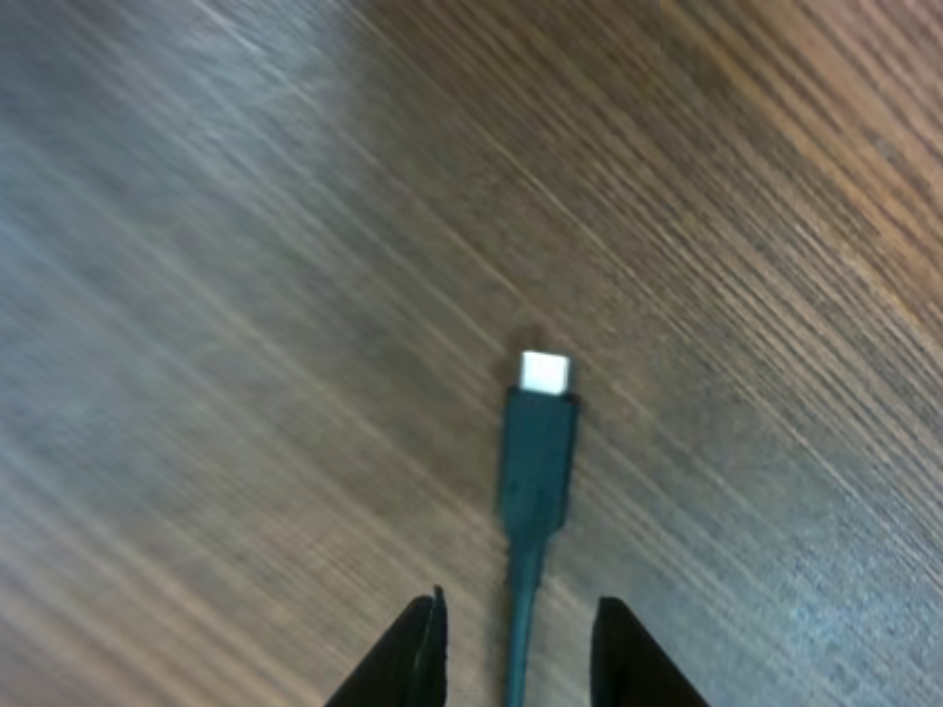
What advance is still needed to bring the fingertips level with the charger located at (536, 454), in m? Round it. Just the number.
0.03
